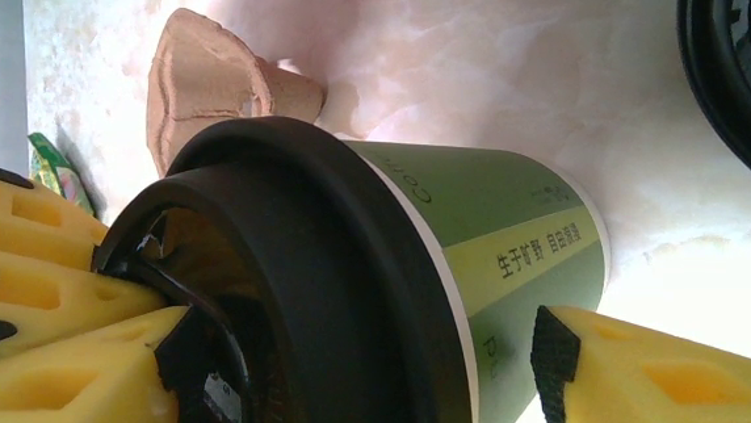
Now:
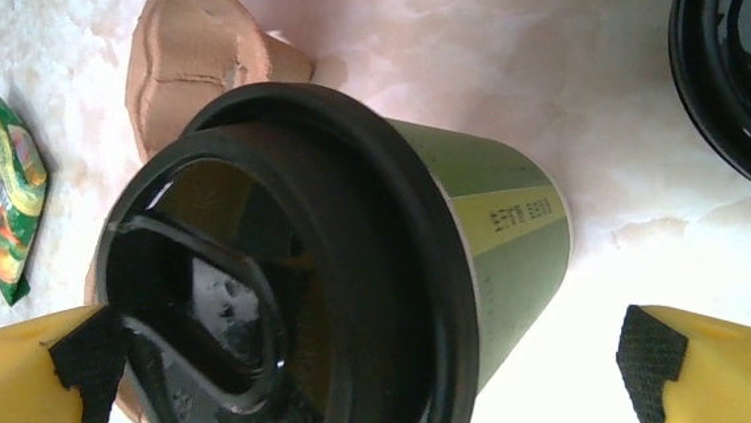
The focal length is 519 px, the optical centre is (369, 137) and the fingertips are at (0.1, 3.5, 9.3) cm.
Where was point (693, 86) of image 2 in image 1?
[708, 91]
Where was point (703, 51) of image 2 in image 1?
[716, 54]
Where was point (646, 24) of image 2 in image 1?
[661, 21]
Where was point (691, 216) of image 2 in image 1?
[732, 233]
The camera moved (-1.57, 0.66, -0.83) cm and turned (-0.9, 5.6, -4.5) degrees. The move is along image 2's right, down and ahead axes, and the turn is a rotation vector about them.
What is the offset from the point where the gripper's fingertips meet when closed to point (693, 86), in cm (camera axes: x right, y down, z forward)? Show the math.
Match in image 1: (708, 91)
Lens distortion: small
With the camera's turn undone = (708, 91) rotated by (0.9, -5.6, 4.5) degrees = (643, 109)
Parallax in x = 643 - 693 = -50 px
Pixels from centre = 643 - 369 = 274 px
Depth = (focal length × move right - pixels from centre × move ahead) / parallax = (519 × (-1.57) - 274 × (-0.83)) / (-50) = (-814.83 - (-227.42)) / (-50) = -587.41 / (-50) = 11.7 cm
Right of the camera = (x - centre x) × depth / focal length = (693 - 369) × 11.7 / 519 = 7.3 cm
Down from the camera = (y - centre y) × depth / focal length = (86 - 137) × 11.7 / 519 = -1.1 cm
Offset = (right, down, depth) - fingertips = (7.3, -1.1, 11.7) - (0.1, 3.5, 9.3) = (7.2, -4.6, 2.4) cm
Between the fingers? no
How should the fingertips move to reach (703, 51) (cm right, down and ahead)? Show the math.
Match in image 1: (716, 54)
Lens distortion: small
With the camera's turn undone = (716, 54) rotated by (0.9, -5.6, 4.5) degrees = (653, 75)
Parallax in x = 653 - 703 = -50 px
Pixels from centre = 653 - 369 = 284 px
Depth = (focal length × move right - pixels from centre × move ahead) / parallax = (519 × (-1.57) - 284 × (-0.83)) / (-50) = (-814.83 - (-235.72)) / (-50) = -579.11 / (-50) = 11.6 cm
Right of the camera = (x - centre x) × depth / focal length = (703 - 369) × 11.6 / 519 = 7.5 cm
Down from the camera = (y - centre y) × depth / focal length = (51 - 137) × 11.6 / 519 = -1.9 cm
Offset = (right, down, depth) - fingertips = (7.5, -1.9, 11.6) - (0.1, 3.5, 9.3) = (7.4, -5.4, 2.3) cm
Between the fingers? no
